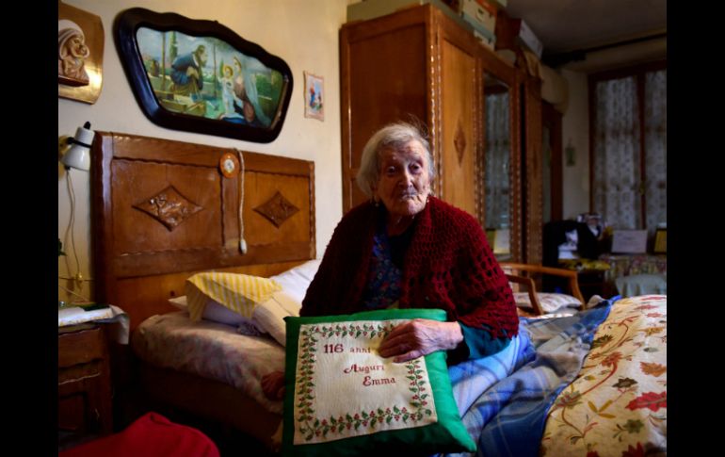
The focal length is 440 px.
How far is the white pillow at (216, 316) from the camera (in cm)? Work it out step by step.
Endpoints: (169, 299), (264, 332)
Physical span ≈ 39.9 cm
Span in the image = √((264 - 169)² + (332 - 299)²) = 101 px
Depth = focal length · physical span / span in the image = 440 · 39.9 / 101 = 173.8 cm
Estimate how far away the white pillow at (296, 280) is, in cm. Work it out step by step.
Endpoints: (320, 259), (298, 302)
Physical span ≈ 24.3 cm
Span in the image = √((320 - 298)² + (302 - 259)²) = 48 px
Depth = focal length · physical span / span in the image = 440 · 24.3 / 48 = 222.8 cm
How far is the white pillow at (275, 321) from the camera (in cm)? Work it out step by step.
Endpoints: (251, 318), (286, 343)
Physical span ≈ 15.6 cm
Span in the image = √((286 - 251)² + (343 - 318)²) = 43 px
Depth = focal length · physical span / span in the image = 440 · 15.6 / 43 = 159.6 cm
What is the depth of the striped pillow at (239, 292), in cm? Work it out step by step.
Endpoints: (185, 290), (280, 289)
Physical span ≈ 37.7 cm
Span in the image = √((280 - 185)² + (290 - 289)²) = 95 px
Depth = focal length · physical span / span in the image = 440 · 37.7 / 95 = 174.6 cm
